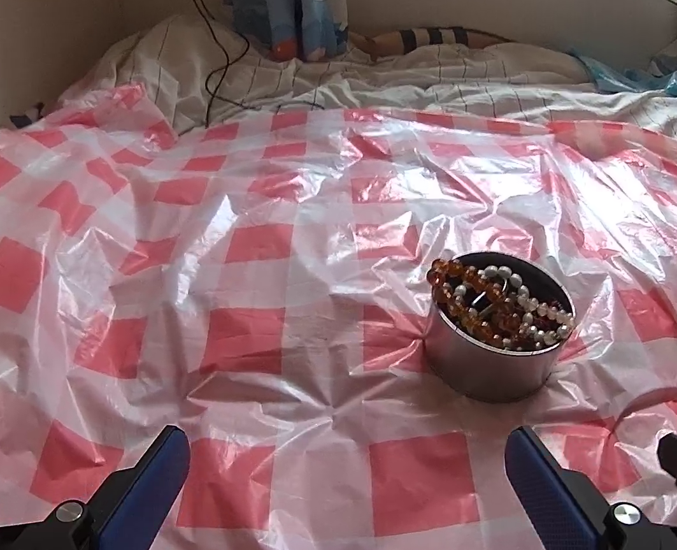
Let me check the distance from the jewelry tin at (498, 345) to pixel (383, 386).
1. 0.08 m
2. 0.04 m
1
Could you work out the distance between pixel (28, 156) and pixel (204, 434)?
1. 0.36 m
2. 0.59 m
1
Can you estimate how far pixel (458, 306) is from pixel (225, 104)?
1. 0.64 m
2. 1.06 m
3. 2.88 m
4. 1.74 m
1
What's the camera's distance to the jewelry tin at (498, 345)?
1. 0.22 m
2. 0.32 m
1
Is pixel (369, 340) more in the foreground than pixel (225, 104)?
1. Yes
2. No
1
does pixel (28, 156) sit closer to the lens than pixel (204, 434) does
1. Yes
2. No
2
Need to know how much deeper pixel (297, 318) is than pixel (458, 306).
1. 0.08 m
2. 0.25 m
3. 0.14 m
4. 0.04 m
4
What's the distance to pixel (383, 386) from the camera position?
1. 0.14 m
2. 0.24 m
2
